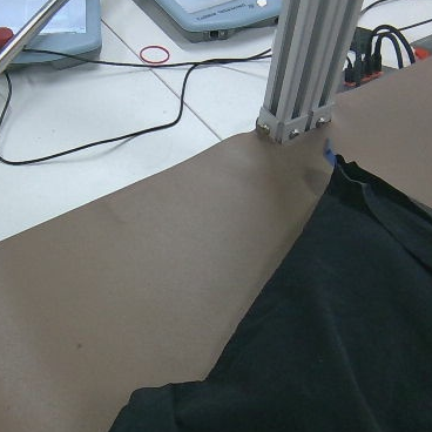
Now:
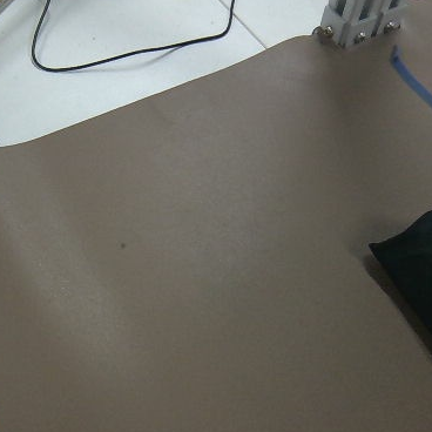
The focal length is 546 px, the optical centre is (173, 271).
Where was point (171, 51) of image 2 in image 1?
[127, 140]
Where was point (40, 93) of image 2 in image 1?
[3, 186]
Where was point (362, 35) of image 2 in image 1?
[296, 131]
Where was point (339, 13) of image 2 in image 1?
[273, 113]
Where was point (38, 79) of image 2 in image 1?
[0, 172]
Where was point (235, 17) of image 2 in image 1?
[186, 105]
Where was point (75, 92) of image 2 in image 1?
[36, 183]
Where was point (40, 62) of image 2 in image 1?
[2, 156]
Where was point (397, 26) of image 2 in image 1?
[328, 120]
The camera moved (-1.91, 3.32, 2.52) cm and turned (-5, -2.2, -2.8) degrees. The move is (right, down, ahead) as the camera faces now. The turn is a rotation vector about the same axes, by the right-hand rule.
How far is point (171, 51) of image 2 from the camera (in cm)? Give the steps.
Same point in image 1: (127, 140)
Lens distortion: small
With the camera's turn undone = (127, 140) rotated by (5, 2.2, 2.8) degrees = (155, 87)
Shift in y = 87 − 51 = 36 px
Pixels from centre = 87 − 271 = -184 px
Depth = (focal length × move down − pixels from centre × move ahead) ÷ shift = (546 × 3.32 − (-184) × 2.52) ÷ 36 = (1812.72 − (-463.68)) ÷ 36 = 2276.4 ÷ 36 = 63.2 cm
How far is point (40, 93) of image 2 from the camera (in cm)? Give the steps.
Same point in image 1: (3, 186)
Lens distortion: small
With the camera's turn undone = (3, 186) rotated by (5, 2.2, 2.8) degrees = (28, 130)
Shift in y = 130 − 93 = 37 px
Pixels from centre = 130 − 271 = -141 px
Depth = (focal length × move down − pixels from centre × move ahead) ÷ shift = (546 × 3.32 − (-141) × 2.52) ÷ 37 = (1812.72 − (-355.32)) ÷ 37 = 2168.04 ÷ 37 = 58.6 cm
